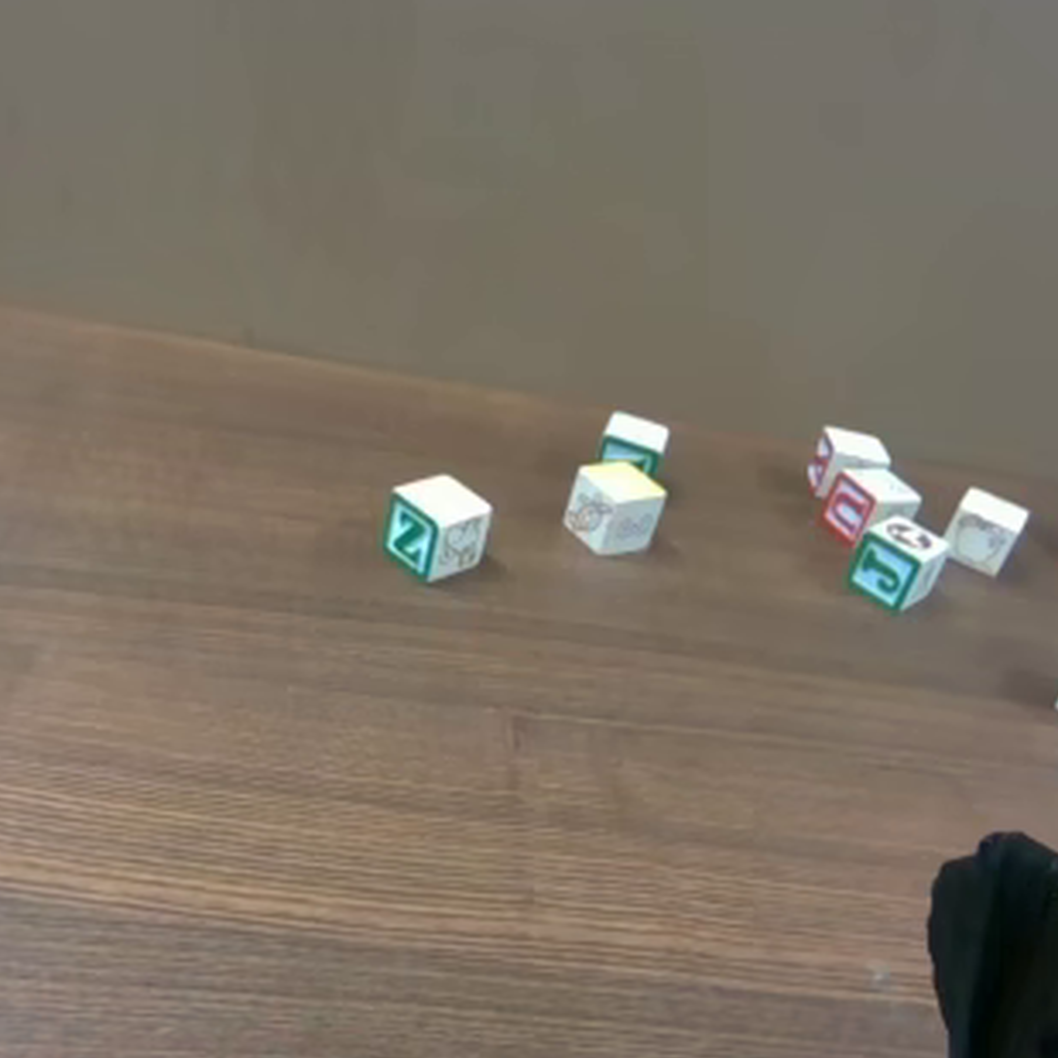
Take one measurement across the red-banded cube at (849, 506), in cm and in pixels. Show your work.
Real span ≈ 4.2 cm
Endpoints: (820, 520), (901, 482)
Span in pixels = √((901 - 820)² + (520 - 482)²) = 89 px
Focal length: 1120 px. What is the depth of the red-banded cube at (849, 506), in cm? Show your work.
Distance from the camera = focal length · real span / span in pixels = 1120 · 4.2 / 89 = 52.9 cm
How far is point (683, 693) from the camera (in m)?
0.42
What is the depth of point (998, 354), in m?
0.64
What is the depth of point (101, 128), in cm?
56.6
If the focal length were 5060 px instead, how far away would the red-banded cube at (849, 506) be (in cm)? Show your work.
Distance from the camera = focal length · real span / span in pixels = 5060 · 4.2 / 89 = 238.8 cm
